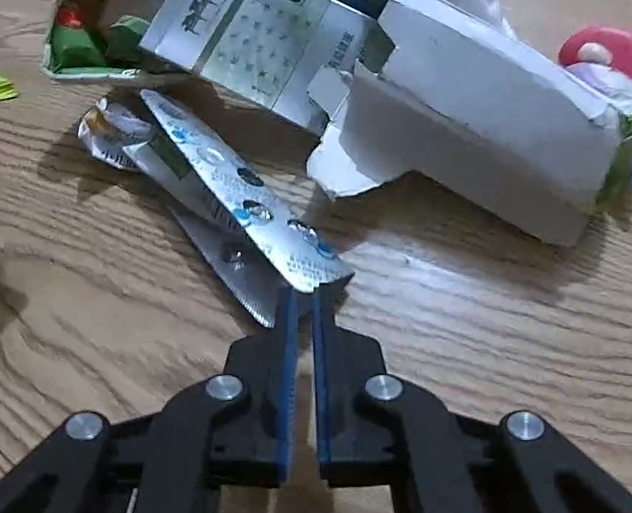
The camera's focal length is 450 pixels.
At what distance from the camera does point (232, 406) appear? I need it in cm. 7.6 centimeters
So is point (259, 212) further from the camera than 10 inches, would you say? no
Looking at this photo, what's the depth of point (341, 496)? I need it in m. 0.127 meters
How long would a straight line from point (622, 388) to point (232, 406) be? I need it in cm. 13.9 centimeters
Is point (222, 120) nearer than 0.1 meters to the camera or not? no
